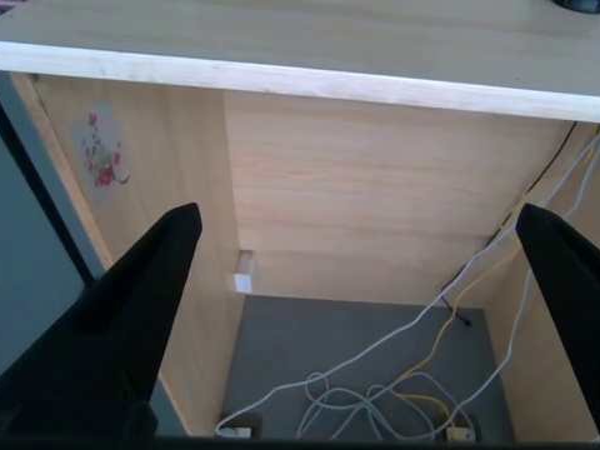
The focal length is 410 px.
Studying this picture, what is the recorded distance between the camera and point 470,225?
97.1cm

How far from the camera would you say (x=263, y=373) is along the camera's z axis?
3.552 ft

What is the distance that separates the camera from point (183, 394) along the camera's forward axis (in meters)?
0.689

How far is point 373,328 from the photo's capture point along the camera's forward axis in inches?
45.40

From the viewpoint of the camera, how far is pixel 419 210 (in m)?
0.950

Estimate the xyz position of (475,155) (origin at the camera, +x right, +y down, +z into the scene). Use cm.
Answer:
(36.3, -14.2, 83.2)

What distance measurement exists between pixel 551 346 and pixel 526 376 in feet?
0.419

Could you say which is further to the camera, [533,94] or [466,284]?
[466,284]

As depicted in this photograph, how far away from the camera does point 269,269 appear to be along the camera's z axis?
3.712 feet

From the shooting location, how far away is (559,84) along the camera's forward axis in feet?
0.806

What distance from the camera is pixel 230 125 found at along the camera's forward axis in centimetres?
82.5

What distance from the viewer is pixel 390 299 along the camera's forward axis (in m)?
1.198

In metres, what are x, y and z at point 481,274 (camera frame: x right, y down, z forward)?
(0.491, 0.134, 1.080)

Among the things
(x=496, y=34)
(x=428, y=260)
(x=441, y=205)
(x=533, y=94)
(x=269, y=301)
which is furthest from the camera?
(x=269, y=301)

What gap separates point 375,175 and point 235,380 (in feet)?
2.060

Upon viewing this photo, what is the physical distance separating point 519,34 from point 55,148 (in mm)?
368

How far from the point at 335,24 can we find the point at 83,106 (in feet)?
0.701

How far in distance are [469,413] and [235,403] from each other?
0.585m

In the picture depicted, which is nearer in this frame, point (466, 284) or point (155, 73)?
point (155, 73)

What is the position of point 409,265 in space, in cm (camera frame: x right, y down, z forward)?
(29.5, 11.0, 108.8)

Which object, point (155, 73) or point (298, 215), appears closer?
point (155, 73)

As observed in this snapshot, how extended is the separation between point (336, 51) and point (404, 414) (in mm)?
971

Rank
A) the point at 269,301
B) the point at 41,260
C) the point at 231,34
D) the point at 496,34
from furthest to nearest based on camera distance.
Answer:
1. the point at 41,260
2. the point at 269,301
3. the point at 496,34
4. the point at 231,34
